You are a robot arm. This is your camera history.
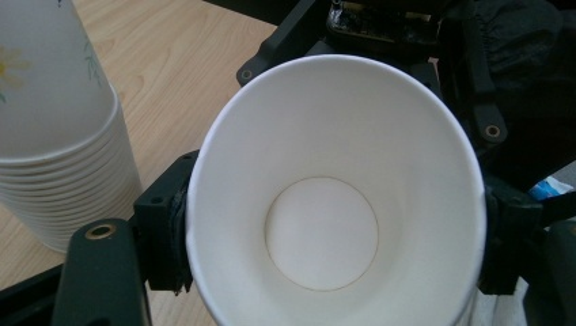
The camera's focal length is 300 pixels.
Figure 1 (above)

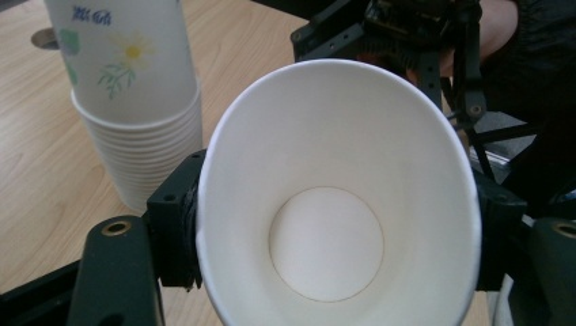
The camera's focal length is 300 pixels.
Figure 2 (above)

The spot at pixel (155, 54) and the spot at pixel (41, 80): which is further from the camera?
the spot at pixel (41, 80)
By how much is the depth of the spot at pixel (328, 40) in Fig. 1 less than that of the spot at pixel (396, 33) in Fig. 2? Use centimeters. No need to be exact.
3 cm
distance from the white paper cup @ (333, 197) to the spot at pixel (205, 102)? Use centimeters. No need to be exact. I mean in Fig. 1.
25 cm
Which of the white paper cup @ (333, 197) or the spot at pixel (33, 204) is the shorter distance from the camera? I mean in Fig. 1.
the white paper cup @ (333, 197)
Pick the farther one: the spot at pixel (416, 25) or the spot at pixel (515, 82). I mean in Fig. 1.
the spot at pixel (515, 82)
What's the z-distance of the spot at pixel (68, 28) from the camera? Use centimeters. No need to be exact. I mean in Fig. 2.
13 cm
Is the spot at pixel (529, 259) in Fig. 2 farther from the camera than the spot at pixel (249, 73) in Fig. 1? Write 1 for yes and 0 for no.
0
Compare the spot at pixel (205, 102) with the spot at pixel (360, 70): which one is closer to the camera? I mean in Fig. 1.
the spot at pixel (360, 70)
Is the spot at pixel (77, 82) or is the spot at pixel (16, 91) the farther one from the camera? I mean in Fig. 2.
the spot at pixel (16, 91)
